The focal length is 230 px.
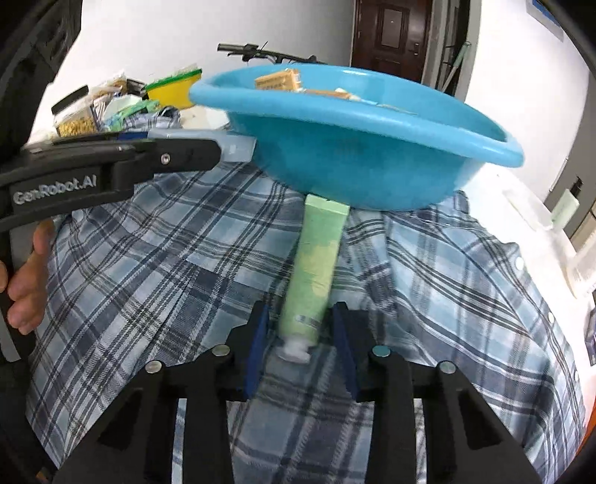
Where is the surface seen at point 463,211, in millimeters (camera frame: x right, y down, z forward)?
(180, -41, 197)

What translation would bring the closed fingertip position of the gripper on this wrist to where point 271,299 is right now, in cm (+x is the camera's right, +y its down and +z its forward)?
(-1.7, -0.6, 0.8)

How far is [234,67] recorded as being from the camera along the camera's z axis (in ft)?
2.999

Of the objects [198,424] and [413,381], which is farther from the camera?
[413,381]

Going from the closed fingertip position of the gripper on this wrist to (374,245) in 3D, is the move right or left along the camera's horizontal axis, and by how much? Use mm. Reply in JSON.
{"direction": "right", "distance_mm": 57}

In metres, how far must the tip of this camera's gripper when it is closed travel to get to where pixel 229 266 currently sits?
0.059

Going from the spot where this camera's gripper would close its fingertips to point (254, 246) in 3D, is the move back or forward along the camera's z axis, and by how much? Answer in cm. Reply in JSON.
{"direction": "forward", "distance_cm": 3.5}

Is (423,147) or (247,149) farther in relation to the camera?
(247,149)

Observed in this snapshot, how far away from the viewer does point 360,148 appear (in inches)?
4.44

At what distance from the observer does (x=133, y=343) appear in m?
0.110

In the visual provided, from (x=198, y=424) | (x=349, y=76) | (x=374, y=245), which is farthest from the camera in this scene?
(x=349, y=76)

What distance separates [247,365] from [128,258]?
0.152 meters

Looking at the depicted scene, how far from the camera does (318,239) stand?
0.121m

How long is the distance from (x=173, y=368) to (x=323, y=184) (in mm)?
143

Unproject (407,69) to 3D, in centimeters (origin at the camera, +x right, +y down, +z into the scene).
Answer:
(177.1, -286.3, 248.9)

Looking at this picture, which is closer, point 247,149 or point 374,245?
point 247,149

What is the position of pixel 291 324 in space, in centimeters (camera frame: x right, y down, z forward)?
(-0.3, 3.9, 11.3)

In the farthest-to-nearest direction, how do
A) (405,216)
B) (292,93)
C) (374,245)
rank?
(405,216)
(374,245)
(292,93)

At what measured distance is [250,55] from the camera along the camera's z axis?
605 millimetres

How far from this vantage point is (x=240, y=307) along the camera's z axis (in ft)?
0.441

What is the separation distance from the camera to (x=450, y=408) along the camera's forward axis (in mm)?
45

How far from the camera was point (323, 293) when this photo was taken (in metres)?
0.117

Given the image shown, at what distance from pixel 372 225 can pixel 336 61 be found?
3.237m

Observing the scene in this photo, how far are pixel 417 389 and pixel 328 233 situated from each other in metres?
0.087

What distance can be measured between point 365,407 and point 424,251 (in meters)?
0.125

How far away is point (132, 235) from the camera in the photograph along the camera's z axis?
0.170 m

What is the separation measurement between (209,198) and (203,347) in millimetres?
137
